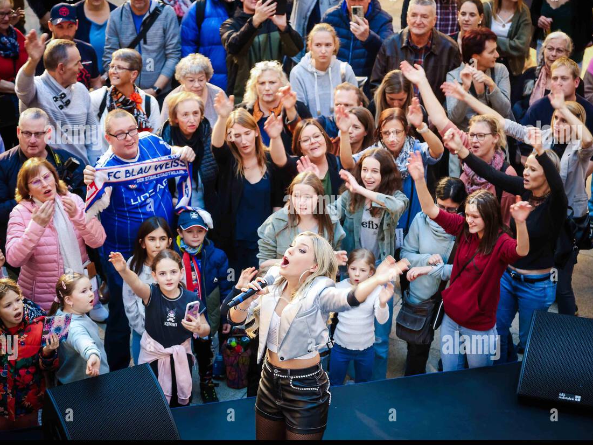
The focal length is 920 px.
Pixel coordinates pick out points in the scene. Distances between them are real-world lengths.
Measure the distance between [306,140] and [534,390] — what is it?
2.23m

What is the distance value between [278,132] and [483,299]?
1734mm

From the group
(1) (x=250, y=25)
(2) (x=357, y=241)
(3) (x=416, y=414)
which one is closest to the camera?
(3) (x=416, y=414)

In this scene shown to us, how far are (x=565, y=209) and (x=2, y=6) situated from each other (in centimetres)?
475

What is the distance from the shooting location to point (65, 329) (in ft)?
16.9

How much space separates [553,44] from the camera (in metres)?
7.17

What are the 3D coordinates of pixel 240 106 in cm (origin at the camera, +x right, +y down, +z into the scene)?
(-41, -84, 676)

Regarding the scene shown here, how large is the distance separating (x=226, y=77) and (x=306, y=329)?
3968 millimetres

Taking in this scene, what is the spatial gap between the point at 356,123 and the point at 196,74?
1.32 meters

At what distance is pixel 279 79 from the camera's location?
6.71 meters

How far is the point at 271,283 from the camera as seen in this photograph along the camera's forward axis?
460 cm

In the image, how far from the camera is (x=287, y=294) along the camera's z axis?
14.8 ft

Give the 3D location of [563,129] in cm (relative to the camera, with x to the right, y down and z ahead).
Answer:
(182, -64, 627)

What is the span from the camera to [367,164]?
597 cm

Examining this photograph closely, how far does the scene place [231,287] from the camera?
6134 millimetres

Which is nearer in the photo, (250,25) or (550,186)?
(550,186)

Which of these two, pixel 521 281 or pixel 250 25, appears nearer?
pixel 521 281

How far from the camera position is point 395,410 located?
517cm

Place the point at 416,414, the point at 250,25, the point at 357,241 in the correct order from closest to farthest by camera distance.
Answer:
the point at 416,414, the point at 357,241, the point at 250,25

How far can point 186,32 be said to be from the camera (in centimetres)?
786

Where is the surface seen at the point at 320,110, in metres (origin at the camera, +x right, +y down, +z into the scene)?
(0.19, -0.88, 7.23)

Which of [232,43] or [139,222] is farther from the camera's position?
[232,43]

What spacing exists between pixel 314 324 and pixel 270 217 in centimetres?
159
